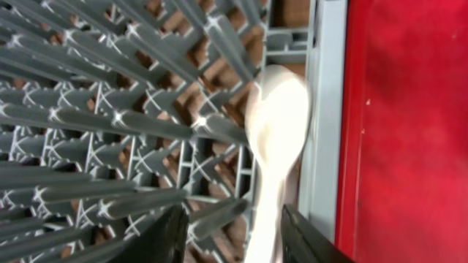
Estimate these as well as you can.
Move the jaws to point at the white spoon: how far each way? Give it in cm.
2.4 centimeters right, 3.0 centimeters up
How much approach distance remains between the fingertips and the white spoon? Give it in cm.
about 5.0 centimeters
